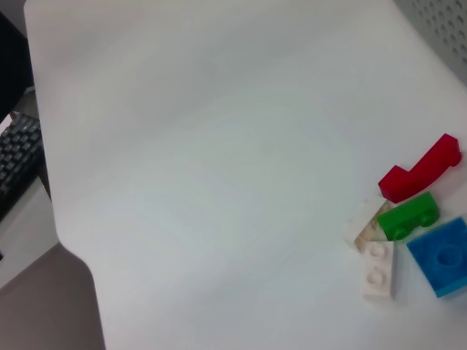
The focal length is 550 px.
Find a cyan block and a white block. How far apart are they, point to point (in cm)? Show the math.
Cyan block: at (450, 254), depth ≈ 28.6 cm
White block: at (378, 254), depth ≈ 30.6 cm
Offset across the image ≈ 3.1 cm
Depth offset = 30.6 - 28.6 = 2.0 cm
Distance = √(offset across the image² + depth offset²) = √(3.1² + 2.0²) = 3.7 cm
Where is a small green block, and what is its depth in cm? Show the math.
Location: (419, 211)
Edge pixels: (383, 230), (436, 205)
Size in pixels = √((436 - 383)² + (230 - 205)²) = 59 px
True size ≈ 3.1 cm
Distance from the camera = focal length × true size / size in pixels = 550 × 3.1 / 59 = 28.9 cm
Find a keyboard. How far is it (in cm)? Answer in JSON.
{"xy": [9, 166], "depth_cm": 83.9}
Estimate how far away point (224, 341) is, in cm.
32.7
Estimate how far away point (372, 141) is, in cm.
35.5
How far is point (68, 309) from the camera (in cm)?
84.1
